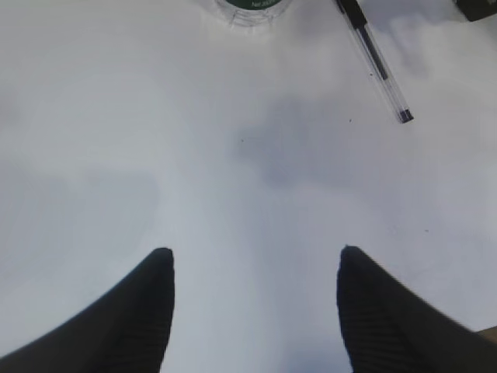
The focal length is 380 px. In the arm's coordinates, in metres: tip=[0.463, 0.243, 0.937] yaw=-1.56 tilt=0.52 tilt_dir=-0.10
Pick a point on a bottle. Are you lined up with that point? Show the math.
Bottle: pixel (247, 13)
Where the gripper would land: (238, 249)
Error right in the picture ≈ 0.004 m
Error up in the picture ≈ 0.167 m
Picture right, in the arm's axes = (cos(yaw), sin(yaw)) = (cos(-1.56), sin(-1.56)) = (0.011, -1.000)
Picture up, in the arm's axes = (-sin(yaw), cos(yaw)) = (1.000, 0.011)
Move = error right × picture right + error up × picture up = 0.004 × (0.011, -1.000) + 0.167 × (1.000, 0.011) = (0.167, -0.002) m
New position = tip + move = (0.463, 0.243) + (0.167, -0.002) = (0.630, 0.241) m
Length of the move = √(0.167² + (-0.002)²) = 0.167 m
Lined up (within 0.02 m)? 0.167 ≥ 0.02, so no
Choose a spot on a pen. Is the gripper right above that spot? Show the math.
Pen: pixel (354, 21)
Where the gripper would land: (238, 249)
Error right in the picture ≈ 0.088 m
Error up in the picture ≈ 0.175 m
Picture right, in the arm's axes = (cos(yaw), sin(yaw)) = (cos(-1.56), sin(-1.56)) = (0.011, -1.000)
Picture up, in the arm's axes = (-sin(yaw), cos(yaw)) = (1.000, 0.011)
Move = error right × picture right + error up × picture up = 0.088 × (0.011, -1.000) + 0.175 × (1.000, 0.011) = (0.176, -0.086) m
New position = tip + move = (0.463, 0.243) + (0.176, -0.086) = (0.639, 0.157) m
Length of the move = √(0.176² + (-0.086)²) = 0.196 m
Lined up (within 0.02 m)? 0.196 ≥ 0.02, so no
